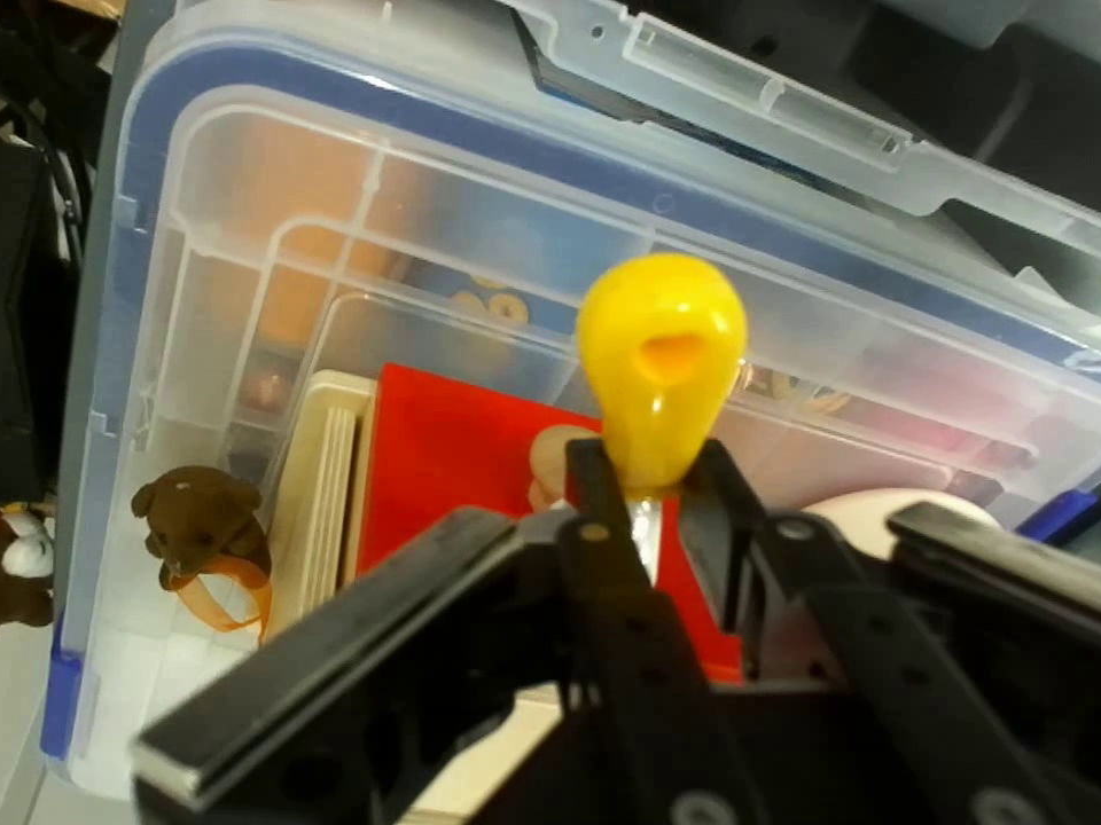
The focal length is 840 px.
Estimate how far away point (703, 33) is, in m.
0.288
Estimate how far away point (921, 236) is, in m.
0.316
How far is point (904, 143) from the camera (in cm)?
30.5
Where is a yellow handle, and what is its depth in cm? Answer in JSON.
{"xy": [662, 316], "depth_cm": 14.2}
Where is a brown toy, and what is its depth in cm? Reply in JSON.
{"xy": [198, 502], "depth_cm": 28.7}
